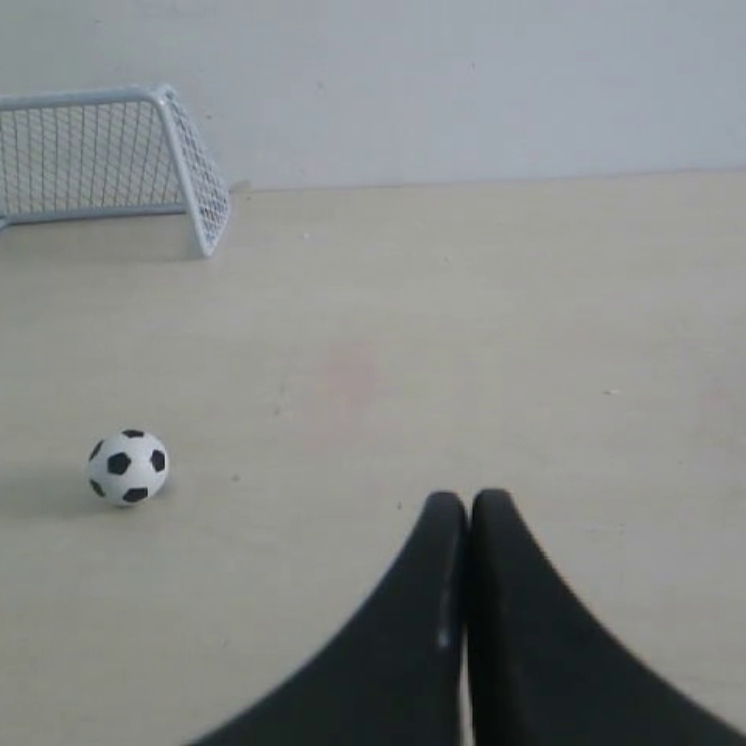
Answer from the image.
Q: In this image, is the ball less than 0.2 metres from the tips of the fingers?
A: Nope
